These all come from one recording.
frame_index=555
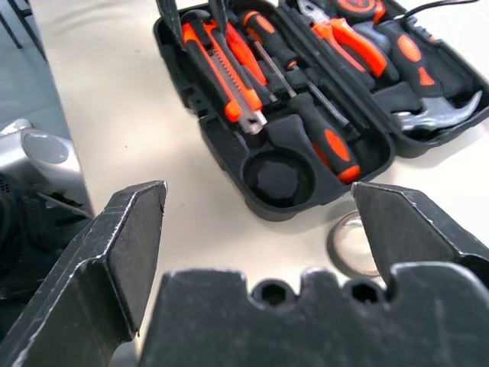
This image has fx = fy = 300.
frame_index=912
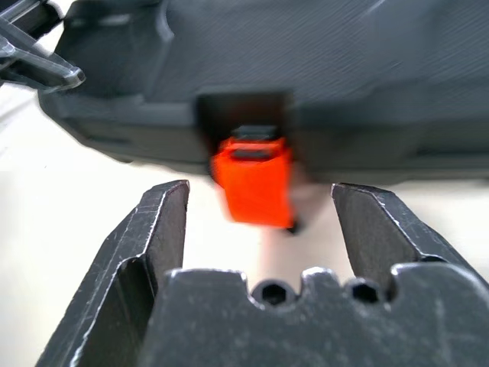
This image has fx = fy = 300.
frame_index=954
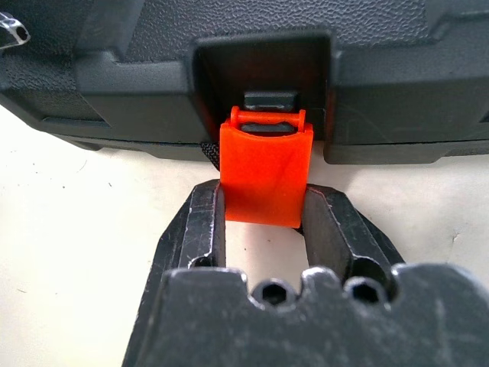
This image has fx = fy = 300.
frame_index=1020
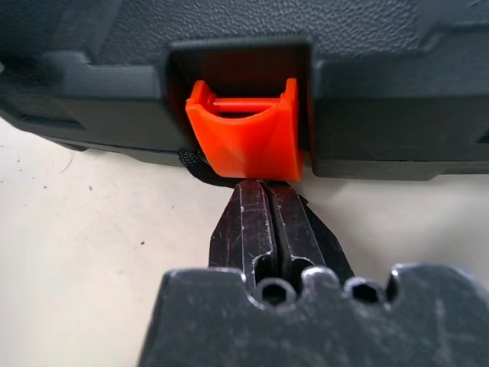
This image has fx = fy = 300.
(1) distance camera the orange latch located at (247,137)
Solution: Around 7.0 centimeters
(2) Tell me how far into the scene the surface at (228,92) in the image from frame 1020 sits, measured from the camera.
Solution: Around 7.3 centimeters
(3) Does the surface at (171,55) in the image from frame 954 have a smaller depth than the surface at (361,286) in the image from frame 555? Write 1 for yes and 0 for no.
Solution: 0
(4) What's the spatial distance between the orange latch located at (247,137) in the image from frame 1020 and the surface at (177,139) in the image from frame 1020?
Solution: Around 2.6 centimeters
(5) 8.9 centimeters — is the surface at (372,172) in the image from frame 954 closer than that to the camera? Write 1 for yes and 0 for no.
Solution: 0
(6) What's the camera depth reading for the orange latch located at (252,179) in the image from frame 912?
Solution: Around 11.1 centimeters
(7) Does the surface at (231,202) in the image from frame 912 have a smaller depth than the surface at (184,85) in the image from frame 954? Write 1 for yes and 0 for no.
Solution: 0
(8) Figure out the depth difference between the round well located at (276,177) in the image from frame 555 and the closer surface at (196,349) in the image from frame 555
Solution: Around 19.2 centimeters
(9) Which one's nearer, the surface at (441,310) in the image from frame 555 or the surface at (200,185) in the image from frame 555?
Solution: The surface at (441,310) in the image from frame 555
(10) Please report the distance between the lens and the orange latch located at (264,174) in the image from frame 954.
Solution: Around 9.7 centimeters
